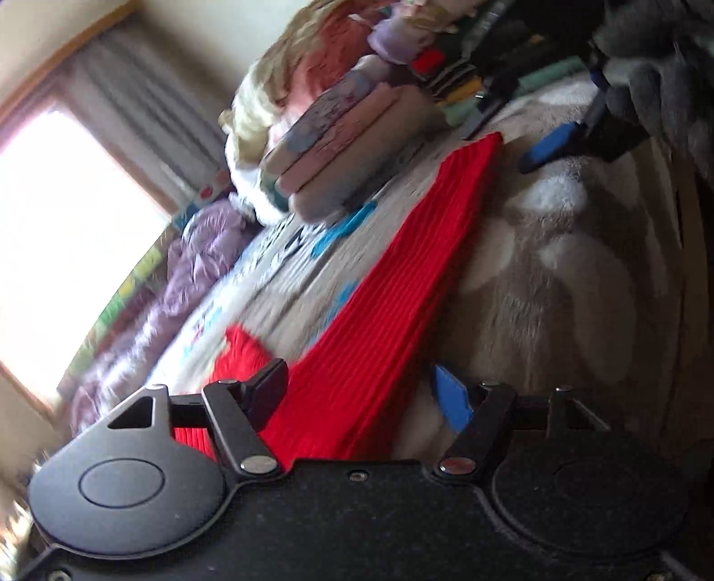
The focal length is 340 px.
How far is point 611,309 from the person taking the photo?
0.100 meters

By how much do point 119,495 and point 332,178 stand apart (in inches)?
16.66

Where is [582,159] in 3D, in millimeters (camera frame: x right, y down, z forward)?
(140, -81, 161)

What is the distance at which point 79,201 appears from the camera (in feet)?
4.780

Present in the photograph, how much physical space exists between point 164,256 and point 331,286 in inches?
68.39

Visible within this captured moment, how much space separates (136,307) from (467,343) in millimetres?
1938

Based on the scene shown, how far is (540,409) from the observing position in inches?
3.30

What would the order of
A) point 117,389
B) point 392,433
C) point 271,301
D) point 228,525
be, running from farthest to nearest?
point 117,389
point 271,301
point 392,433
point 228,525

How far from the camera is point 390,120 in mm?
375

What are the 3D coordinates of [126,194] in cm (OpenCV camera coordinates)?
(-140.3, -58.0, 161.9)

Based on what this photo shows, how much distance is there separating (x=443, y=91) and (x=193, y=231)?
4.952 ft

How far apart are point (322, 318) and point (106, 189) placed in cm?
208.0

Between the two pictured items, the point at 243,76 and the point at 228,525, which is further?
the point at 243,76

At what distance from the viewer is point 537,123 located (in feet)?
0.732

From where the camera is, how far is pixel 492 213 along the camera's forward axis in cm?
19.0

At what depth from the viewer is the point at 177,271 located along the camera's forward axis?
5.007ft

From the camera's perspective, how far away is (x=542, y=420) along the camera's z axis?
81 millimetres

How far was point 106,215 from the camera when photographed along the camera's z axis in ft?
5.123

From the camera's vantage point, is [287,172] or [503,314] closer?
[503,314]

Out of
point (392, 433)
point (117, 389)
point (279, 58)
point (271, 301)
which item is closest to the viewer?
point (392, 433)

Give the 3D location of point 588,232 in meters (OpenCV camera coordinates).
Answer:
(0.109, -0.027, 0.128)

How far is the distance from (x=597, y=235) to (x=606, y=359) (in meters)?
0.065

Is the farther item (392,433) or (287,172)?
(287,172)
